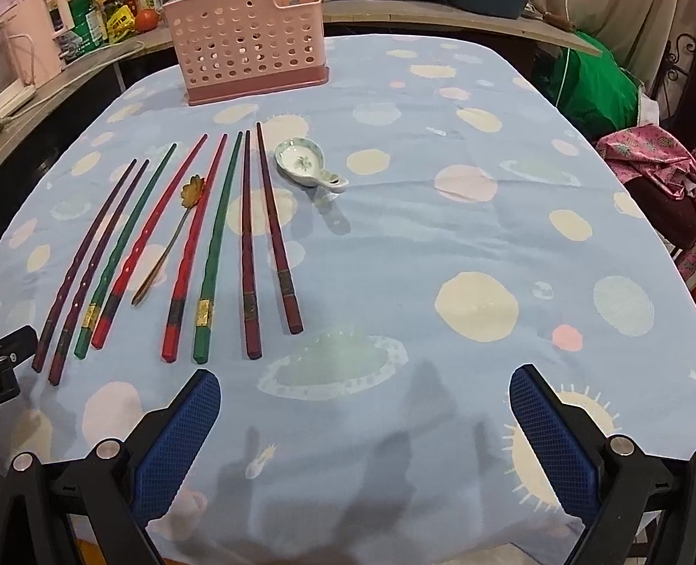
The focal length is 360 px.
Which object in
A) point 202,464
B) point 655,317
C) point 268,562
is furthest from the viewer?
point 655,317

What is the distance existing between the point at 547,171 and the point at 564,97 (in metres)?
0.74

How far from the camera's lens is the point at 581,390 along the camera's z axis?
15.2 cm

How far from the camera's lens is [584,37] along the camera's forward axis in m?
0.71

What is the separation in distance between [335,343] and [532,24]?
0.88 metres

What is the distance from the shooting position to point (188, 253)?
22.2 cm

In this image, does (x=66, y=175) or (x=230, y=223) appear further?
(x=66, y=175)

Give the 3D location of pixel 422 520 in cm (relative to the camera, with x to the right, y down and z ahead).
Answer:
(3.1, 10.3, 12.7)

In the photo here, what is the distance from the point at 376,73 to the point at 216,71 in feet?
0.65

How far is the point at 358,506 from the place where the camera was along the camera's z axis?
0.438 ft

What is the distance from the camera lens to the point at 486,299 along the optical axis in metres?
0.19

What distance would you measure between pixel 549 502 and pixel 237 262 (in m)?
0.22

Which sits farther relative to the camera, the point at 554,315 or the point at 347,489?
the point at 554,315

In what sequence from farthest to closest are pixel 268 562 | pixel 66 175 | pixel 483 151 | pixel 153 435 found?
pixel 66 175 → pixel 483 151 → pixel 268 562 → pixel 153 435

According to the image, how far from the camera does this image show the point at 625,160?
702 mm

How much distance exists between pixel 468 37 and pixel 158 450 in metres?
0.81

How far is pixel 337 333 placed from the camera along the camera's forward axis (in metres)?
0.19

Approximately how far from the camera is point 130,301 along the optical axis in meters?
0.21

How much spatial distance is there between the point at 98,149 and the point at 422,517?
49.6 centimetres

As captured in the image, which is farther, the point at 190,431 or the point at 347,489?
the point at 347,489

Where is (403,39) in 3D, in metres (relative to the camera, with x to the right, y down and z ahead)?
(0.090, -0.418, 0.508)

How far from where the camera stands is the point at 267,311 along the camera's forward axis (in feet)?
0.65

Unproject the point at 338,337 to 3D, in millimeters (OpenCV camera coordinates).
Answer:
(-5, 29, 184)
